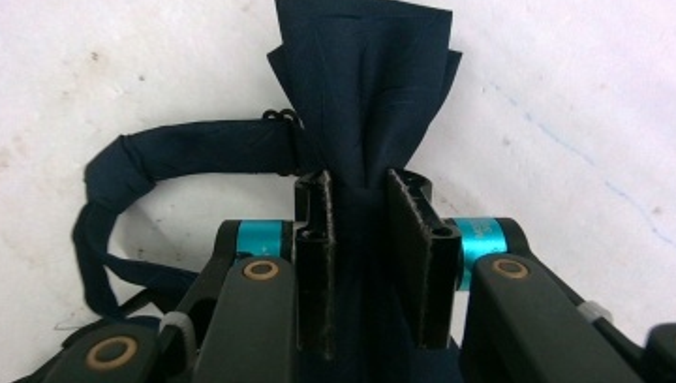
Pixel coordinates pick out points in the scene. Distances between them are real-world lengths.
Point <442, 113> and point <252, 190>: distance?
Around 6.8 centimetres.
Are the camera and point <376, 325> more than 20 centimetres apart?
No.
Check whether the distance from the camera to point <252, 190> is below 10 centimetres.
No.
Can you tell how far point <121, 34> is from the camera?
Around 14.3 centimetres.
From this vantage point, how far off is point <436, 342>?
Around 8.4 centimetres.
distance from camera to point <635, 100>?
Around 13.3 centimetres.
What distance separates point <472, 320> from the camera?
Around 7.4 centimetres.
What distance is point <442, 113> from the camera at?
Around 13.6 centimetres.
